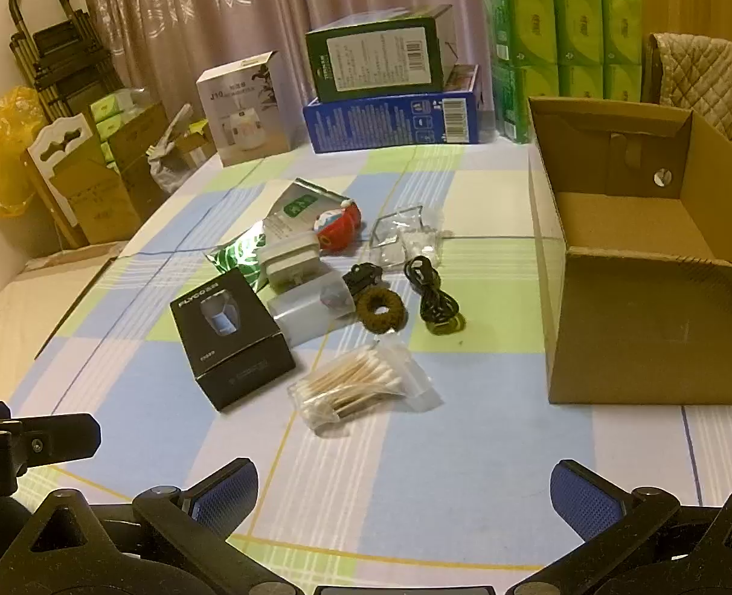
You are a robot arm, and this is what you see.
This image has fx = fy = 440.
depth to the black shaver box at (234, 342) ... 35.6 cm
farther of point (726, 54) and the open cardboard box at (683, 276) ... point (726, 54)
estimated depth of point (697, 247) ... 41.2 cm
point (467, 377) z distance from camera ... 34.2 cm
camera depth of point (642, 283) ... 22.1 cm
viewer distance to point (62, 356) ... 48.1 cm
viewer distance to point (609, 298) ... 23.4 cm
